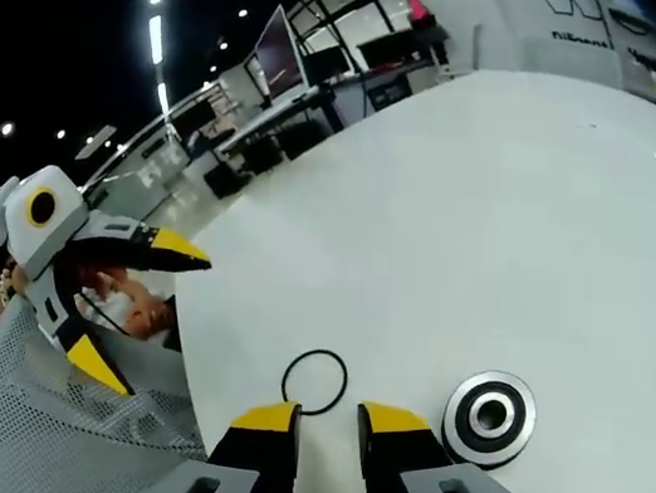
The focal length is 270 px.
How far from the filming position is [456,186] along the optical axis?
0.763 feet

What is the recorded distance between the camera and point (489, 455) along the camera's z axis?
0.063 m

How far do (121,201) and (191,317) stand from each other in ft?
17.754

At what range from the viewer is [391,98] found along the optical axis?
187.1 centimetres

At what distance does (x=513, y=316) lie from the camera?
0.120 meters

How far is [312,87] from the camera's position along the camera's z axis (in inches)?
20.77

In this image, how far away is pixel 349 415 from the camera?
119 mm

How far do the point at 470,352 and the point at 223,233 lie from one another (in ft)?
1.227

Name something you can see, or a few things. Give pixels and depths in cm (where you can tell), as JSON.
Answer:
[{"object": "ring", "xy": [314, 380]}, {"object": "metal wheel", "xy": [490, 414], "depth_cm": 7.6}]

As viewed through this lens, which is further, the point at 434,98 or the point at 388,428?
the point at 434,98

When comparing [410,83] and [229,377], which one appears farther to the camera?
[410,83]

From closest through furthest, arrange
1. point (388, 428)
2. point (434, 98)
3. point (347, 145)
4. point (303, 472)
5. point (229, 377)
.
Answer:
point (388, 428), point (303, 472), point (229, 377), point (347, 145), point (434, 98)

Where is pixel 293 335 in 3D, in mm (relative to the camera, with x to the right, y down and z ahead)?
(-25, 63, 180)

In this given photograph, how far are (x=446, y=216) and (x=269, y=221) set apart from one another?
222mm

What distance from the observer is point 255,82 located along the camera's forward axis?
4.437m

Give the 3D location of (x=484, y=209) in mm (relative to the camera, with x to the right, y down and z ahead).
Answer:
(130, -34, 193)

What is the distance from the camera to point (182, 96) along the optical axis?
160.95 inches

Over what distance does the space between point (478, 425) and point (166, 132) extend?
18.494ft
